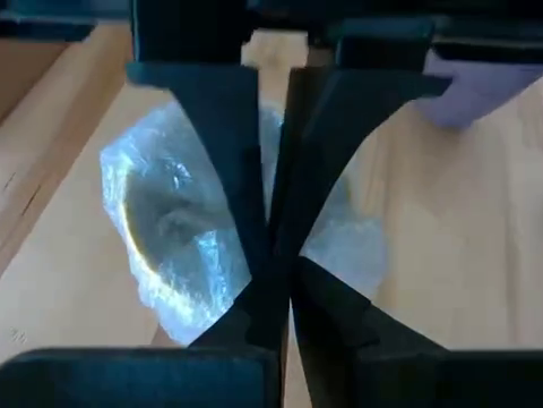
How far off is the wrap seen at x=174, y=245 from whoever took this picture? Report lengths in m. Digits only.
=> 0.129
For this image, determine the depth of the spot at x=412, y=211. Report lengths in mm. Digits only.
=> 289
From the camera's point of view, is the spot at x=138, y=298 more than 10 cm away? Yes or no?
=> Yes
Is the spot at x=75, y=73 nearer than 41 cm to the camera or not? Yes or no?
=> Yes
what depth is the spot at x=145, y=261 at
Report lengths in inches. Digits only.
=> 4.9
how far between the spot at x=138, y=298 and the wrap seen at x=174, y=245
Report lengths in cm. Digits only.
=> 10.6
